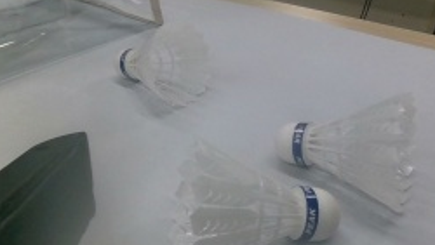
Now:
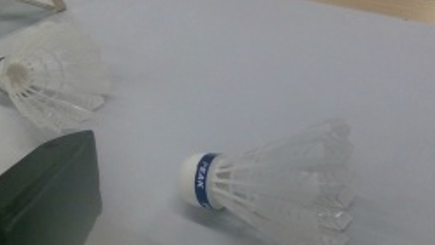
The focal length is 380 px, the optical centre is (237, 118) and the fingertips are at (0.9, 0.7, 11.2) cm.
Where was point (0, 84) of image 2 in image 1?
[128, 68]
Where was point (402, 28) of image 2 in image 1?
out of view
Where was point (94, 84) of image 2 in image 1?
[198, 75]
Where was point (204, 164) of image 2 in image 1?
[300, 127]
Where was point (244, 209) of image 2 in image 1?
[330, 163]
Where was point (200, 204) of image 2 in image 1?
[295, 159]
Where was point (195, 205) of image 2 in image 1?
[289, 162]
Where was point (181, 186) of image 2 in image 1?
[279, 145]
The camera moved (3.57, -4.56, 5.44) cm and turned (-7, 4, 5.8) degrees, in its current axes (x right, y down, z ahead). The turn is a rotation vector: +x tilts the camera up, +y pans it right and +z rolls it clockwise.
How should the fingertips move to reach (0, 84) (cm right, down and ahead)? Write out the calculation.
Match in image 1: (128, 68)
Lens distortion: small
With the camera's turn undone = (128, 68) rotated by (7, -4, -5.8) degrees = (89, 31)
Disparity in x = 89 - 0 = 89 px
Pixels from centre = 89 - 237 = -148 px
Depth = (focal length × move right - pixels from centre × move ahead) / disparity = (380 × 3.57 - (-148) × 5.44) / 89 = (1356.6 - (-805.12)) / 89 = 2161.72 / 89 = 24.3 cm
Right of the camera = (x - centre x) × depth / focal length = (0 - 237) × 24.3 / 380 = -15.2 cm
Down from the camera = (y - centre y) × depth / focal length = (84 - 118) × 24.3 / 380 = -2.2 cm
From the fingertips = (right, down, depth) - fingertips = (-15.2, -2.2, 24.3) - (0.9, 0.7, 11.2) = (-16.1, -2.9, 13.1) cm
Between the fingers? no
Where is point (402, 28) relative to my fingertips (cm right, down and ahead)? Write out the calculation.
Match in image 1: out of view, so can't triangulate
Estimated depth ≈ 31.0 cm
Right of the camera ≈ 13.6 cm
Down from the camera ≈ -7.4 cm
From the fingertips = (right, down, depth) - fingertips = (13.6, -7.4, 31.0) - (0.9, 0.7, 11.2) = (12.7, -8.1, 19.8) cm
Between the fingers? no
